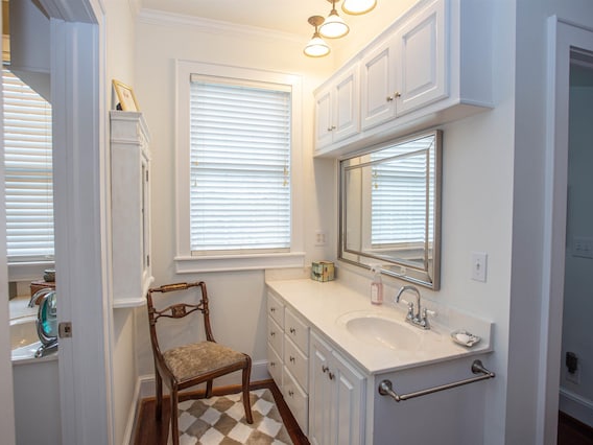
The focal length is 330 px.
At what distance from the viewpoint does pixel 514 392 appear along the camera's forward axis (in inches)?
53.5

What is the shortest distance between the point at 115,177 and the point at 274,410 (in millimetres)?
1778

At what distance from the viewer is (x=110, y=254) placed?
4.65ft

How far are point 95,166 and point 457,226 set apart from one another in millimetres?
1588

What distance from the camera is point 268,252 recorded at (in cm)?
264

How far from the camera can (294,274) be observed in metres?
2.67

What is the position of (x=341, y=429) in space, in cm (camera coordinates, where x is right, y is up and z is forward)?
(20, -90, 142)

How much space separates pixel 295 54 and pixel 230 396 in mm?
2660

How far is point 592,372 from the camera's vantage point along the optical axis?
2.07 metres

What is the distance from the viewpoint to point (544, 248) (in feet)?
4.57

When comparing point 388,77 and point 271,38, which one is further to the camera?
point 271,38

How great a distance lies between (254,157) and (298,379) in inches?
63.8

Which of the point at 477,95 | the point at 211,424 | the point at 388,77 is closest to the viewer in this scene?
the point at 477,95

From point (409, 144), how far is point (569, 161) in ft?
4.22

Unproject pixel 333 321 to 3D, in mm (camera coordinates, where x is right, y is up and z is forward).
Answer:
(195, -519, 1728)

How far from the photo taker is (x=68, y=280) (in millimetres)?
1258

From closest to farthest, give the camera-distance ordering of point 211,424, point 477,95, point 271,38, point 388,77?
point 477,95, point 388,77, point 211,424, point 271,38

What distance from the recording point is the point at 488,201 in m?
1.42

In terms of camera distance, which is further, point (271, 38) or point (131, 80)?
point (271, 38)

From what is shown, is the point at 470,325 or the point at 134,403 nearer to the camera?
the point at 470,325

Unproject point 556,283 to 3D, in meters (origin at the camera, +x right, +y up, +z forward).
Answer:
(1.12, -0.26, 1.41)

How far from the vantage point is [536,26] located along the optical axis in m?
1.35

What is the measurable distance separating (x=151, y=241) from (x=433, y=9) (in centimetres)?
214
